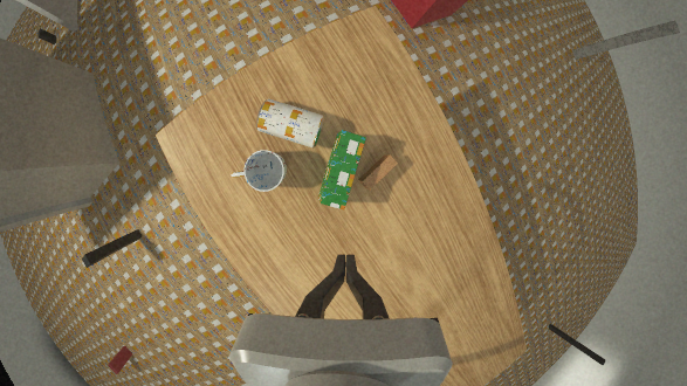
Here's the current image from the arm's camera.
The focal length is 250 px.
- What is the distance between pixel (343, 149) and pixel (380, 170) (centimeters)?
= 9.9
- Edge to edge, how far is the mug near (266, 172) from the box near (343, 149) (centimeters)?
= 7.6
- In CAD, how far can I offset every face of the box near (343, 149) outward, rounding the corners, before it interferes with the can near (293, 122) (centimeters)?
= 3.4
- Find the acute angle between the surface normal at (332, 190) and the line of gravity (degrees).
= 0
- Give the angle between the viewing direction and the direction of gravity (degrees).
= 11
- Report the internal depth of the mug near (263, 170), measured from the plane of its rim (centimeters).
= 6.8
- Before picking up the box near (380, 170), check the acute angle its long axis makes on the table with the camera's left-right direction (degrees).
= 43
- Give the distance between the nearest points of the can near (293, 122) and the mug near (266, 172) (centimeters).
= 3.0
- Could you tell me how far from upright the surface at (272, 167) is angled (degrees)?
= 90
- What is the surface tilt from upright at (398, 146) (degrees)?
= 90
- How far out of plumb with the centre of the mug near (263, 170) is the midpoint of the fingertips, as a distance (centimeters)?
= 12.0
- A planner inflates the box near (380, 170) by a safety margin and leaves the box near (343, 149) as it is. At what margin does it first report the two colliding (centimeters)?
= 2.6
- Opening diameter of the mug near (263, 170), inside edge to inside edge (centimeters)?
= 7.0
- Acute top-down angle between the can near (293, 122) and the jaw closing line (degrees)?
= 18
